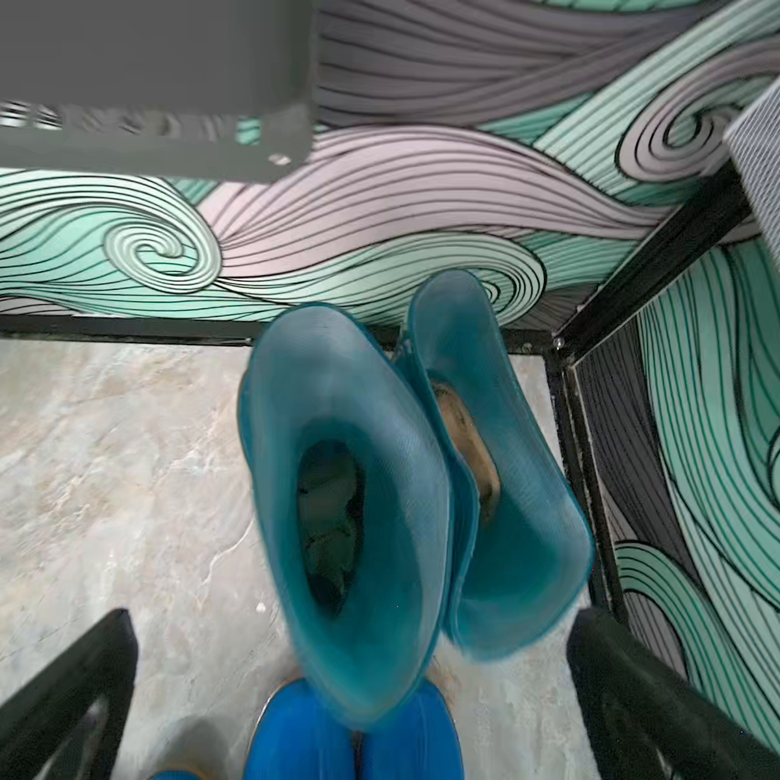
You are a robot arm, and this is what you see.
**How far do the fingertips need to slide left or right to match up with the bright blue boot at column 524, row 545?**
right by 7.6 centimetres

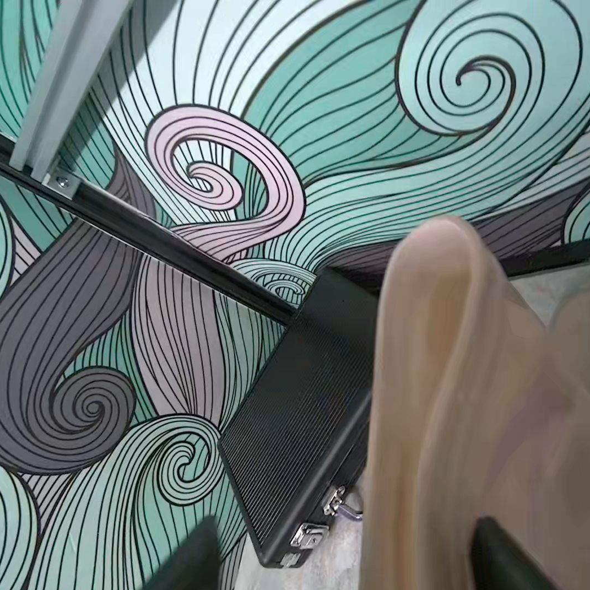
**How far do the fingertips need to slide left or right to match up with the black case at column 293, row 446?**
left by 5.8 centimetres

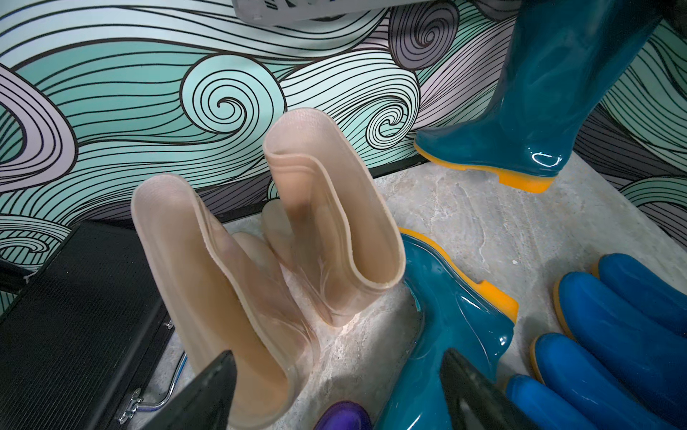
**How far do the fingertips need to slide left or right to match up with the black case at column 84, row 332?**
left by 33.7 centimetres

